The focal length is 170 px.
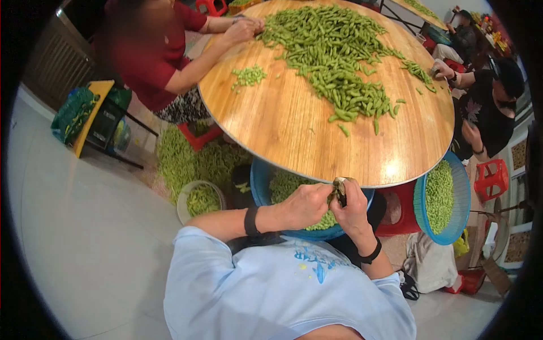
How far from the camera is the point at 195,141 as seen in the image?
1202 millimetres

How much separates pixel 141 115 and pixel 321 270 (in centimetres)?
204.7

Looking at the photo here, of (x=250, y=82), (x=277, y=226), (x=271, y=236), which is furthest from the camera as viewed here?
(x=250, y=82)

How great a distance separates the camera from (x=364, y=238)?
11.68 inches

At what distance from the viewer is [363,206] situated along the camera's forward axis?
288 millimetres

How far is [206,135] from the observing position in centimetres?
123.7

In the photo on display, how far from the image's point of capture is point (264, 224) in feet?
1.022

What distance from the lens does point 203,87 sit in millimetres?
516

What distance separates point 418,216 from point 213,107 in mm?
854

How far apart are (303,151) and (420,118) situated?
43.4 centimetres

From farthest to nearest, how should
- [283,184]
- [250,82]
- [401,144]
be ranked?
[283,184] → [250,82] → [401,144]

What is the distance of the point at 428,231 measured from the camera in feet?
1.343

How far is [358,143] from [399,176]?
5.94 inches

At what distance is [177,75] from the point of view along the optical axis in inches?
18.94

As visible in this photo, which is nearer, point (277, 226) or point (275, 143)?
point (277, 226)

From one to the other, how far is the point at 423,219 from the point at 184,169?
1492mm

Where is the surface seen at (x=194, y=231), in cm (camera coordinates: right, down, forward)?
(-15.3, 12.9, 29.0)

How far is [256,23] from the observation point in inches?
19.81

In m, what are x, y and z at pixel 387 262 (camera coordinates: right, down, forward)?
(0.263, 0.228, 0.291)

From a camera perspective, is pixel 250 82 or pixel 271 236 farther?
pixel 250 82

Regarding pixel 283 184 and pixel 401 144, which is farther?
pixel 283 184

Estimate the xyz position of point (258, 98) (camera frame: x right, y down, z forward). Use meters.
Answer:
(-0.045, -0.190, 0.477)

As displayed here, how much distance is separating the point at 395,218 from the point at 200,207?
1310 millimetres
